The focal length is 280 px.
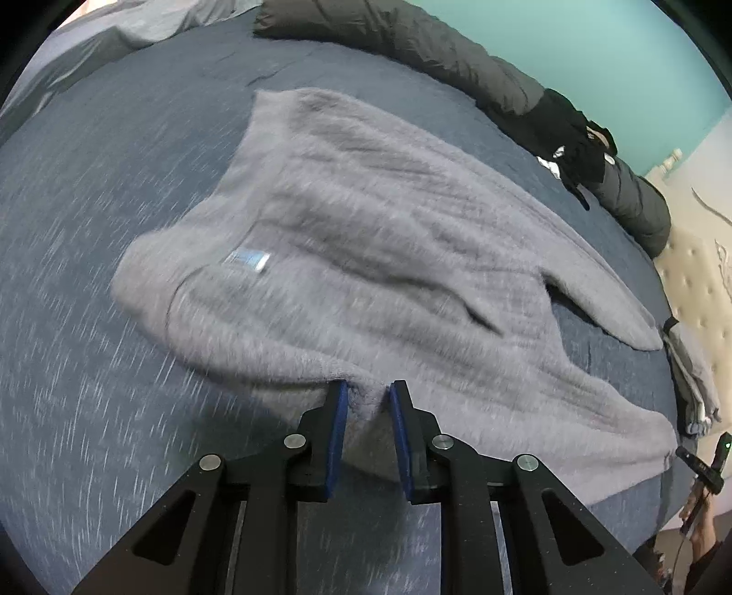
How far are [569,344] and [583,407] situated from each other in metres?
0.079

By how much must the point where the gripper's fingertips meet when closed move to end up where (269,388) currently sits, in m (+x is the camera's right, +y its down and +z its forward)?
(-0.046, 0.001, -0.006)

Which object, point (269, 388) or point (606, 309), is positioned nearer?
point (269, 388)

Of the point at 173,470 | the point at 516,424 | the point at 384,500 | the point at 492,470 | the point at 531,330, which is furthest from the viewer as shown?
the point at 531,330

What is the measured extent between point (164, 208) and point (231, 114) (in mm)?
154

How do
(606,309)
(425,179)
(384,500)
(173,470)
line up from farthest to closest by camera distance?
(606,309) > (425,179) > (384,500) > (173,470)

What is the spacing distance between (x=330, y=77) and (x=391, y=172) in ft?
1.023

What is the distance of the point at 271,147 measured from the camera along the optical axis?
7.04 inches

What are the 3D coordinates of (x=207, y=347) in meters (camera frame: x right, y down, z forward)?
(-0.072, 0.016, 0.113)

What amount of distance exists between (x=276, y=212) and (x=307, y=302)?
6.2cm

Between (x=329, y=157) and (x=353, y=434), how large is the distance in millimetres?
186

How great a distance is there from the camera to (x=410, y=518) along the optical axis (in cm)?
13.2

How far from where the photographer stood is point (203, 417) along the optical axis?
0.118 meters

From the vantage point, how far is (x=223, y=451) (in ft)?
0.377

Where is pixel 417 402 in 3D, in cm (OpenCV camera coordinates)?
(3.0, 5.4, 16.0)

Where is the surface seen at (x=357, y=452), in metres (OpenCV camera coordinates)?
(-0.004, 0.072, 0.132)

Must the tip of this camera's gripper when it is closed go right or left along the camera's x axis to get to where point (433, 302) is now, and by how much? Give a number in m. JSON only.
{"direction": "right", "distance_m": 0.043}

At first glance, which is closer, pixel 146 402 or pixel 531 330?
pixel 146 402

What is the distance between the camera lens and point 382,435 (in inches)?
5.21

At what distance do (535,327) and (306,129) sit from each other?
0.269 metres

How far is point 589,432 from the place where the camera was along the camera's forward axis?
0.700 ft

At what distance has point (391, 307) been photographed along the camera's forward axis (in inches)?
6.72

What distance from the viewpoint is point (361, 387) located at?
0.433 feet

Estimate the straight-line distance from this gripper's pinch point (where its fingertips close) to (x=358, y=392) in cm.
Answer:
0.6

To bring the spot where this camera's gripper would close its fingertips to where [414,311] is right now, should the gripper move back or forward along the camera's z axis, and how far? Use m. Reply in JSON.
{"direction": "forward", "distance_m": 0.043}

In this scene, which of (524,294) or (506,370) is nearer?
(506,370)

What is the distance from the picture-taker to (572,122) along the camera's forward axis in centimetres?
57.4
